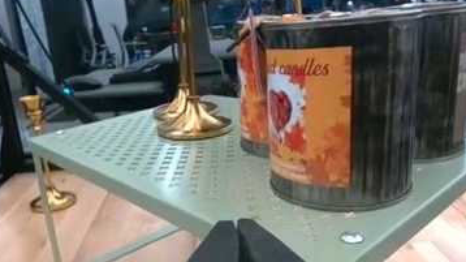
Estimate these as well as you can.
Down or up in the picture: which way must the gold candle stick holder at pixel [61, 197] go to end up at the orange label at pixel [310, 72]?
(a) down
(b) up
b

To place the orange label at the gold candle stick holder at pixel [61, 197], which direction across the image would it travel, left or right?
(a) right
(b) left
b

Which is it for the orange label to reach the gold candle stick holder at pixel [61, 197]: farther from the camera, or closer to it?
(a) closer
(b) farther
b

